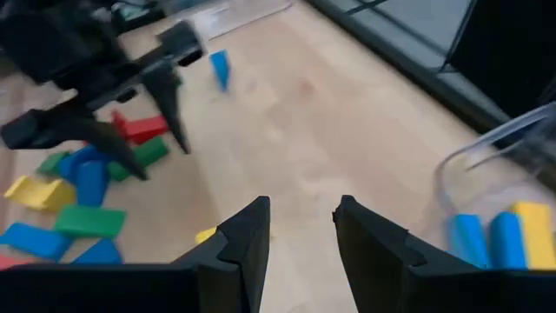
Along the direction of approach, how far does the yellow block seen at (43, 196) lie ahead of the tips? 18.1 cm
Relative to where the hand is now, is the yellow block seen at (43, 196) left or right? left
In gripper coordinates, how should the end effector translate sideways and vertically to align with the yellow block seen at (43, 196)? left: 27.6 cm, down: 9.5 cm
